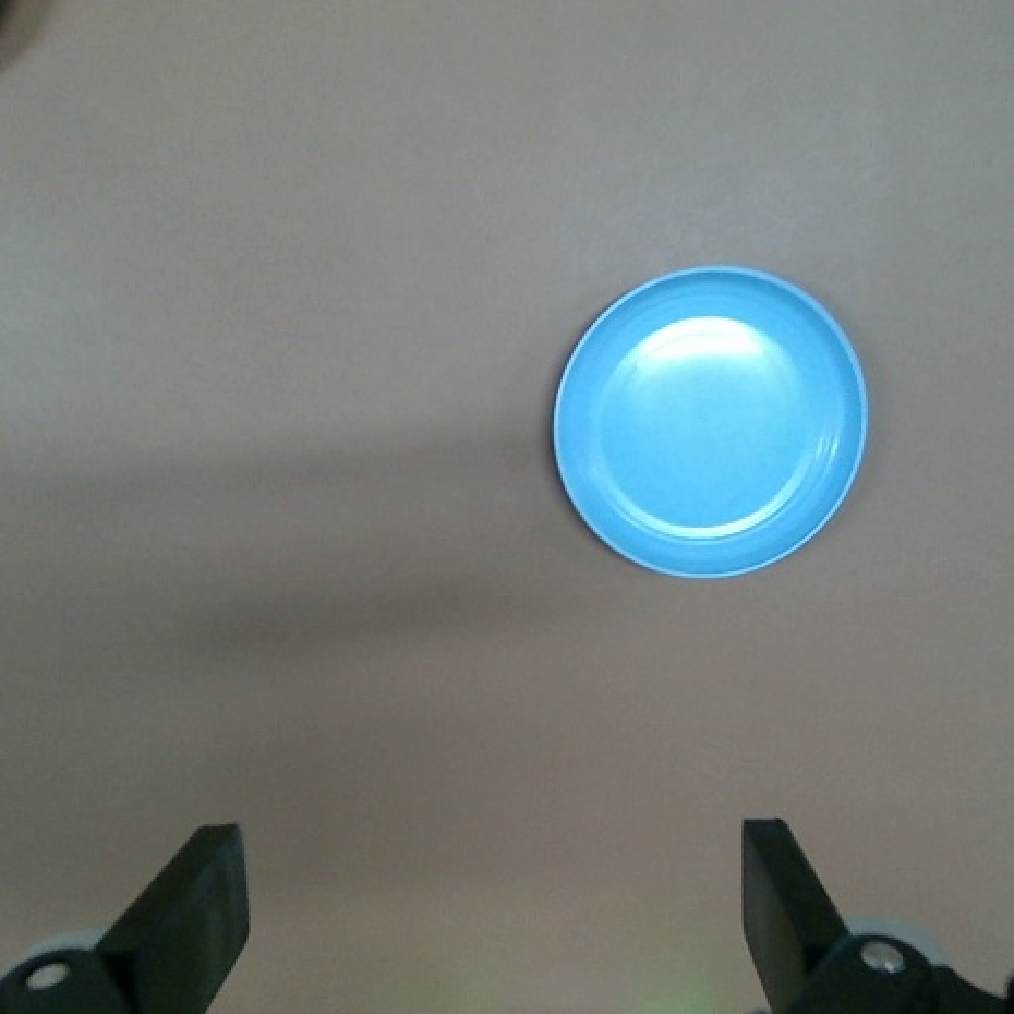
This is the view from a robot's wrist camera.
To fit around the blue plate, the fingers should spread 19.5 centimetres.
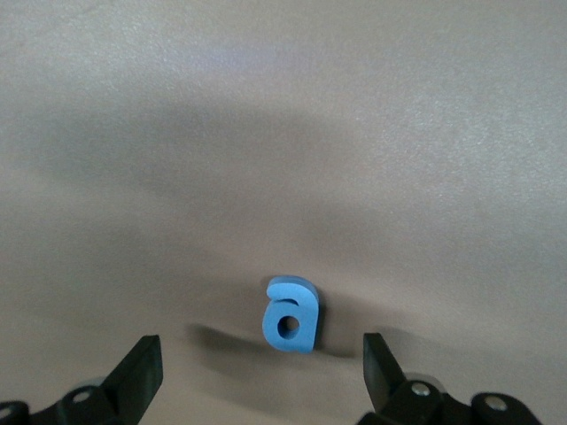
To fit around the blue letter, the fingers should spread 2.2 centimetres.
